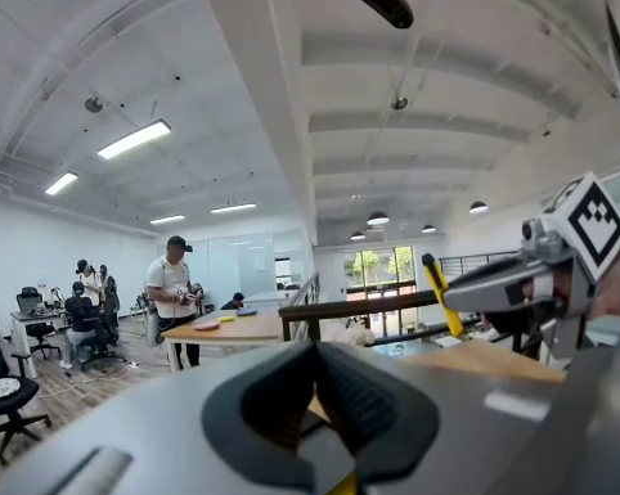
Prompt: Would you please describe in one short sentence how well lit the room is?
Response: The room is brightly lit, with daylight from the windows and ceiling lights switched on.

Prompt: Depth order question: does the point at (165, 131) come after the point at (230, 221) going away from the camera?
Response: No.

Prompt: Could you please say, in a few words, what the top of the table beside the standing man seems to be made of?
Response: Wood, or a wood-look material

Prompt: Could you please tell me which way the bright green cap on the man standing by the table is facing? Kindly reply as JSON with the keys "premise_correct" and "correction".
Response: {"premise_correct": false, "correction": "The standing man's cap is dark, not bright green."}

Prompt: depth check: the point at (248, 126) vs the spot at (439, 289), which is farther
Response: The point at (248, 126).

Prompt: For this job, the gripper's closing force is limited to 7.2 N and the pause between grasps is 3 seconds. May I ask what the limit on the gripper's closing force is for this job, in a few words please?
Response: 7.2 N

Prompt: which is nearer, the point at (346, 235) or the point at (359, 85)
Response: The point at (359, 85).

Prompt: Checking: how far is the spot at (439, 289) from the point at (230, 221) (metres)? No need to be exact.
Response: 6.0 m.

